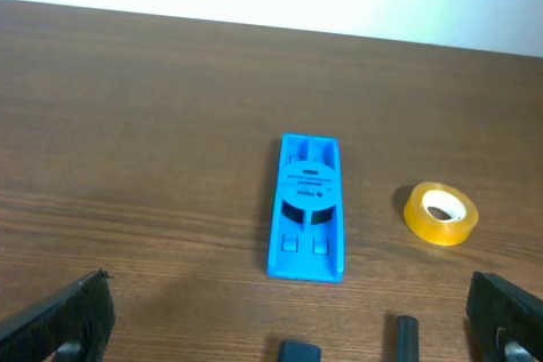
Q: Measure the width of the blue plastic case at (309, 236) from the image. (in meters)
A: ~0.052 m.
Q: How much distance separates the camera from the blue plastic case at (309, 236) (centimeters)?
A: ~27.9 cm.
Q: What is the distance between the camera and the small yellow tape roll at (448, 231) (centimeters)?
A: ~28.9 cm.
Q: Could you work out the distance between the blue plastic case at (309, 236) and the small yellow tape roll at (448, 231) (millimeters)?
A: ~110 mm.
